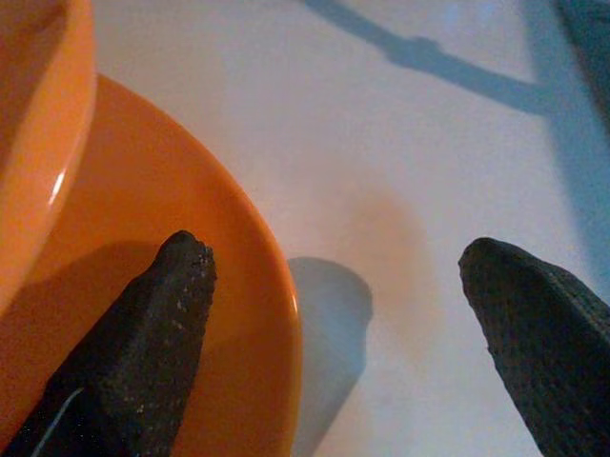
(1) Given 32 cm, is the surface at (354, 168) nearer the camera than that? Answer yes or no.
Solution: yes
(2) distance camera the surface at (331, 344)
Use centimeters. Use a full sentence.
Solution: From the lens, the surface at (331, 344) is about 11.1 cm away.
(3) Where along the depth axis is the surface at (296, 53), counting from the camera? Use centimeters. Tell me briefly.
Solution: The depth of the surface at (296, 53) is 19.5 cm.
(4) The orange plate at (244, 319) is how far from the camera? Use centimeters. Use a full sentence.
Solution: The z-distance from the camera to the orange plate at (244, 319) is 9.8 cm.
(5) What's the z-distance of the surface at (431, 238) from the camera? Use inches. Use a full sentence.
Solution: The range from the camera to the surface at (431, 238) is 5.5 in.
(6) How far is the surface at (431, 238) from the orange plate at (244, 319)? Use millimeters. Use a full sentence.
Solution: The orange plate at (244, 319) lies at a distance from the surface at (431, 238) of about 76 mm.
